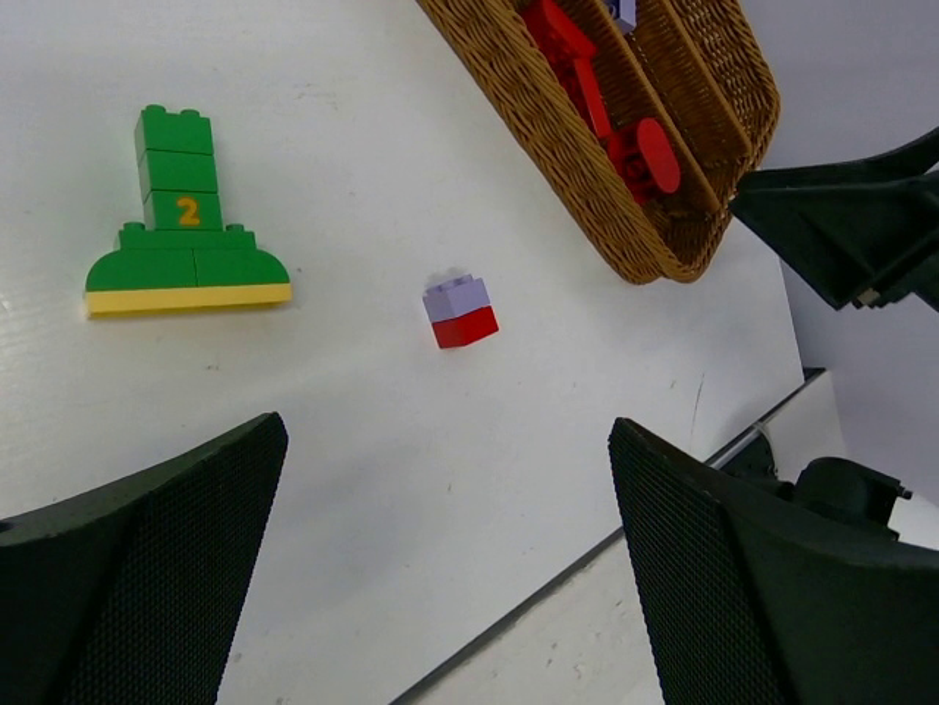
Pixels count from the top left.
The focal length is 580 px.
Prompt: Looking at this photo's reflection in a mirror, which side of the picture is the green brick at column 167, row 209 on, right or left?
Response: right

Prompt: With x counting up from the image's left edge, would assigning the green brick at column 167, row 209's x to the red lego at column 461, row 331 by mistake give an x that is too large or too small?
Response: too small

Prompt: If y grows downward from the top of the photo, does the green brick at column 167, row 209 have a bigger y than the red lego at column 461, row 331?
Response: no

